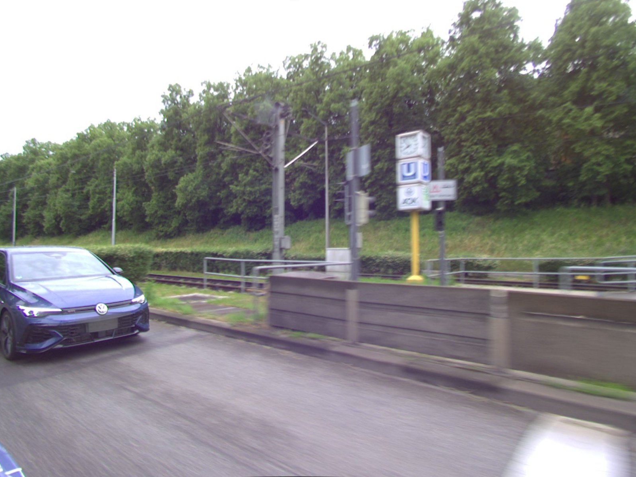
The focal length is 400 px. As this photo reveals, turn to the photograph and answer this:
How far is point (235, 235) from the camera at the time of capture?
129ft

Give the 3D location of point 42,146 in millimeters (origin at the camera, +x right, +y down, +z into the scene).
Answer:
(-51458, -16706, 71322)

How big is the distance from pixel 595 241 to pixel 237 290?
2206 centimetres

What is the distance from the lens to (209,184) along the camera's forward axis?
139ft

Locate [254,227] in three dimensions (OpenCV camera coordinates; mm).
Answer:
(-6395, -1061, 39654)

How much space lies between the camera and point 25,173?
69.8 metres

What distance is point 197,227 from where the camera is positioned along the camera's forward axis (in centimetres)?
4399

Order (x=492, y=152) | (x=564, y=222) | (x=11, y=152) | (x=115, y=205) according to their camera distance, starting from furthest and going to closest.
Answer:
1. (x=11, y=152)
2. (x=115, y=205)
3. (x=492, y=152)
4. (x=564, y=222)

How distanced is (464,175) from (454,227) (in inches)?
167

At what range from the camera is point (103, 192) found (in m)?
53.8

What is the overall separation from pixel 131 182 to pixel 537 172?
149 feet

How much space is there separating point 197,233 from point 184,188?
5.33 meters

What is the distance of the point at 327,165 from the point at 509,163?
48.6 ft

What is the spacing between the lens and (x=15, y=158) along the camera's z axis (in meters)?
72.8

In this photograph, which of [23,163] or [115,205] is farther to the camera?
[23,163]

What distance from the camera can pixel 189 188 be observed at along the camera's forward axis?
4082cm

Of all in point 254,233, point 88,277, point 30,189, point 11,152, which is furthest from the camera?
point 11,152

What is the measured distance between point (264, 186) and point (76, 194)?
37.0 meters

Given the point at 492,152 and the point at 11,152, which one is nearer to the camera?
the point at 492,152

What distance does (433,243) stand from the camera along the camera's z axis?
27687mm

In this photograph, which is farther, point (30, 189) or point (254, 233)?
point (30, 189)

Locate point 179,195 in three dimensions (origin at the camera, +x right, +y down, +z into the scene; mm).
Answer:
(-14604, -4401, 41121)

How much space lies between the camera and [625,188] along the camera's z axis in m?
32.2
